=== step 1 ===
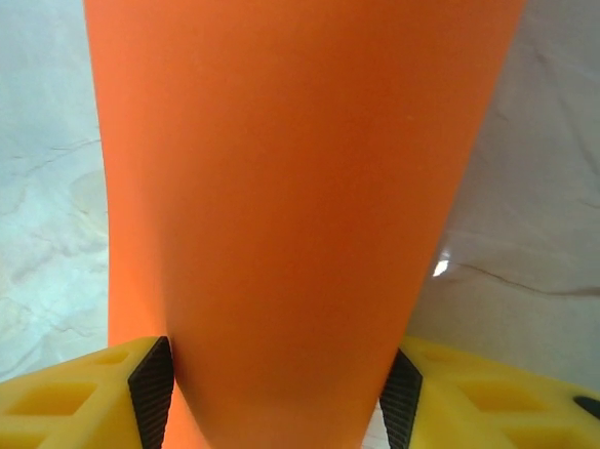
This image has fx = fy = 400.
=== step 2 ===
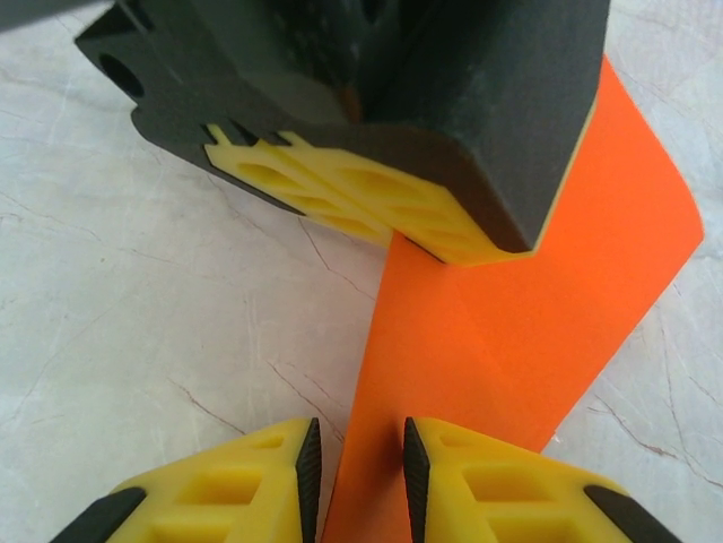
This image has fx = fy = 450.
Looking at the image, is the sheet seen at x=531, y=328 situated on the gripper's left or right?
Right
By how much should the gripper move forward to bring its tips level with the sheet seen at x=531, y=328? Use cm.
4.0cm
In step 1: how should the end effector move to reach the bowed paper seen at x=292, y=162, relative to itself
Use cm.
0.3cm right; 4.6cm up; 0.5cm forward
